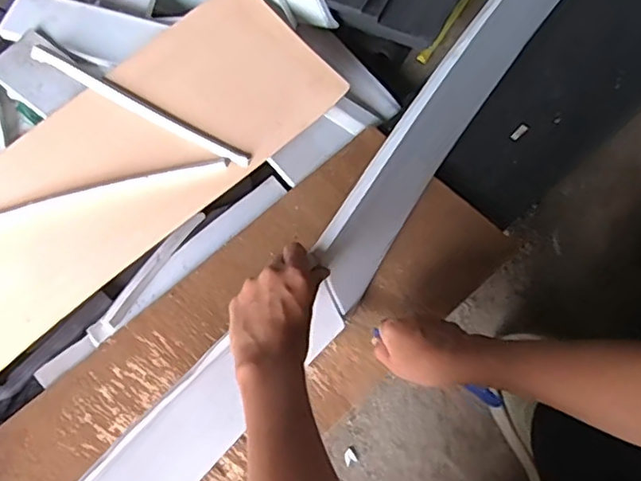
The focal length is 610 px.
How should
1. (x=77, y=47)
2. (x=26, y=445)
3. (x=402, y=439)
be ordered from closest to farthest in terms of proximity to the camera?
(x=26, y=445) → (x=402, y=439) → (x=77, y=47)

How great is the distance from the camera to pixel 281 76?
0.695m

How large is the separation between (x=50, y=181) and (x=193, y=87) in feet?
0.625

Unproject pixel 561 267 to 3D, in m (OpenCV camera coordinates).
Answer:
(0.283, 0.032, 0.725)

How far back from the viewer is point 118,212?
62.4 cm

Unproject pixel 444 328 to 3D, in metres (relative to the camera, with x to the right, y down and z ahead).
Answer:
(0.109, 0.077, 0.538)

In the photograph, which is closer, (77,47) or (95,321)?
(95,321)

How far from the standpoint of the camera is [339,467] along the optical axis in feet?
2.100

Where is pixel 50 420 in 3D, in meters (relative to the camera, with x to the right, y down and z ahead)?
(-0.270, 0.179, 0.596)

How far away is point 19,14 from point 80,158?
0.741 ft

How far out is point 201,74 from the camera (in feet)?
2.297

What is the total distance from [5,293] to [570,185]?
650 mm

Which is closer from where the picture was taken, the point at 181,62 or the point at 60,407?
the point at 60,407

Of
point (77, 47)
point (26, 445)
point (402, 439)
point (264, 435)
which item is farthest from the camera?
point (77, 47)

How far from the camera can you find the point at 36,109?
688mm

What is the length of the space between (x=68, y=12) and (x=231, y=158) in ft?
0.990

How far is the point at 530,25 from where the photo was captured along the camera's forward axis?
0.749 metres

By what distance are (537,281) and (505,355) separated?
0.319m

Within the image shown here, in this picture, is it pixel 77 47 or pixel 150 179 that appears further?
pixel 77 47

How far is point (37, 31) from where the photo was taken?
28.18 inches

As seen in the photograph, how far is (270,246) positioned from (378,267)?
0.401 feet

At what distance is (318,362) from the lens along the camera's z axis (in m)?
0.616

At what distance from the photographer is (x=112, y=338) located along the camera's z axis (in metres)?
0.630
